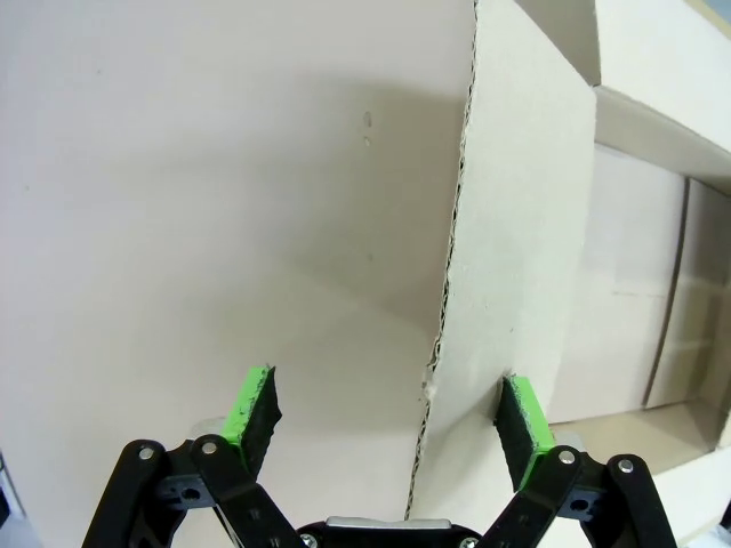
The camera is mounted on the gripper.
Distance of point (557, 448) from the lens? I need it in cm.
9.7 cm

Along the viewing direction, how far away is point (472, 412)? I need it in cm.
13.2 cm

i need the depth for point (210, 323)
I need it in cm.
27.1 cm

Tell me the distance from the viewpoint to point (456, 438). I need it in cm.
13.2 cm

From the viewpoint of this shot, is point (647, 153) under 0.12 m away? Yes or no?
no

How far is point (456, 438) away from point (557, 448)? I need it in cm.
4.2 cm

